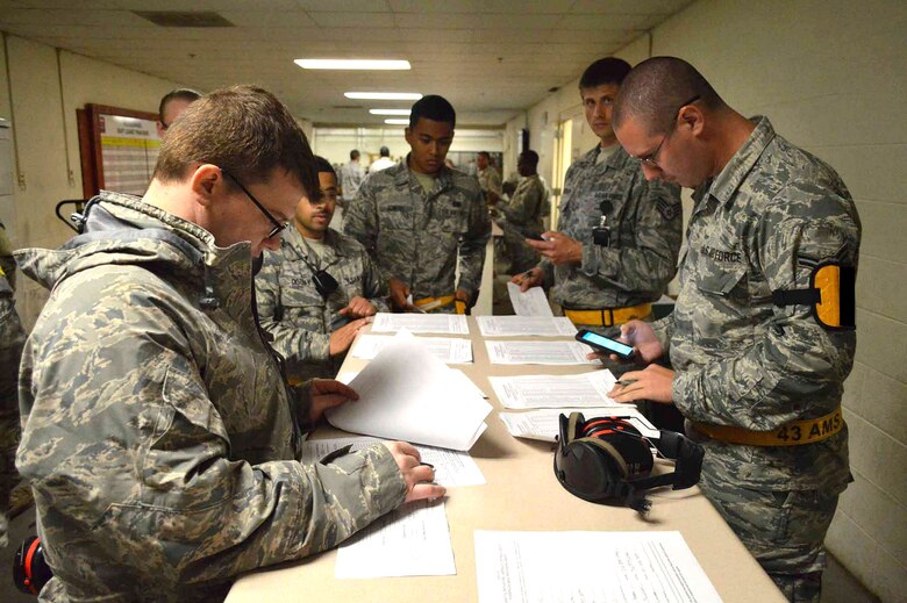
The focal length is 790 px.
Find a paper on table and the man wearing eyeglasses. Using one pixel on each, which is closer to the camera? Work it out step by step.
Paper on table: at (433, 456), depth ≈ 119.5 cm
Man wearing eyeglasses: at (607, 224), depth ≈ 219.1 cm
Depths: 119.5 < 219.1
Answer: paper on table
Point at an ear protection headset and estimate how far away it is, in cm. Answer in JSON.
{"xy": [620, 460], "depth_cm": 106.3}
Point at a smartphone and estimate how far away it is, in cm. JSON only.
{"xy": [605, 344], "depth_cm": 155.7}
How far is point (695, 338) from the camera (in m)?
1.411
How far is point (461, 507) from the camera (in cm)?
106.3
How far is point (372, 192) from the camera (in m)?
2.581
